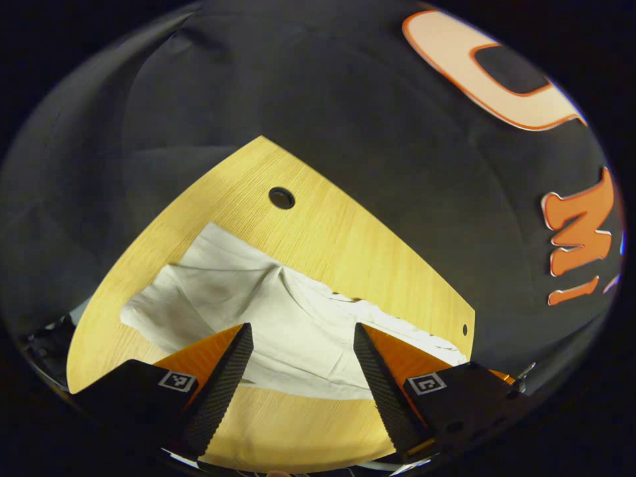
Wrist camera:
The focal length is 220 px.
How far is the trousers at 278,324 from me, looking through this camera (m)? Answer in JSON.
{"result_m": 0.306}

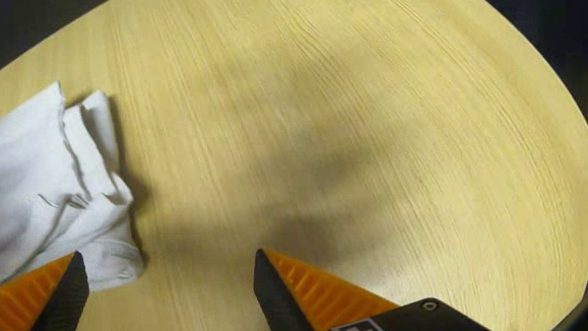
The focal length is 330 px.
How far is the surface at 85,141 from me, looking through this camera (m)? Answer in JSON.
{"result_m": 0.270}

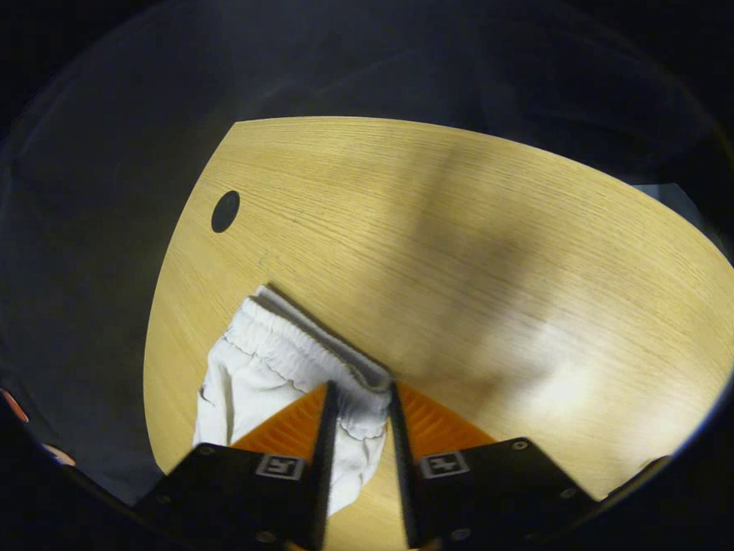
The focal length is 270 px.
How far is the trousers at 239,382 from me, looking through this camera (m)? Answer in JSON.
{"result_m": 0.190}

